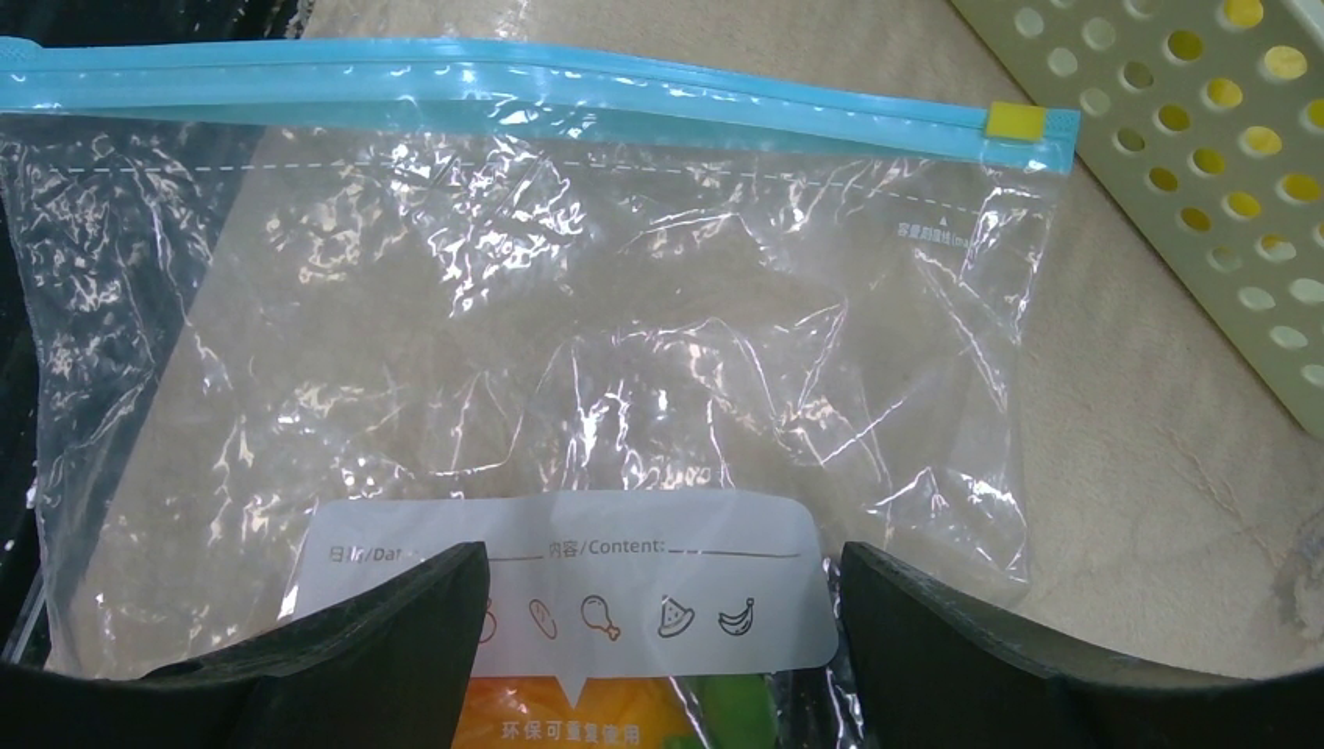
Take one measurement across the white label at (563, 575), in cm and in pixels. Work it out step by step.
Actual span ≈ 4.2 cm
Opposite edges: (560, 494), (569, 698)
Span in pixels = √((569 - 560)² + (698 - 494)²) = 204 px
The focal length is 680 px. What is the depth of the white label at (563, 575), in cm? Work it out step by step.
Distance from the camera = focal length × actual span / span in pixels = 680 × 4.2 / 204 = 14.0 cm
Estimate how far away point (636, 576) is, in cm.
14.2
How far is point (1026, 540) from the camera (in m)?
0.212
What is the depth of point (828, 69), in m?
0.211
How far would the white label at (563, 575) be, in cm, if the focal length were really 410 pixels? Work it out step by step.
Distance from the camera = focal length × actual span / span in pixels = 410 × 4.2 / 204 = 8.4 cm
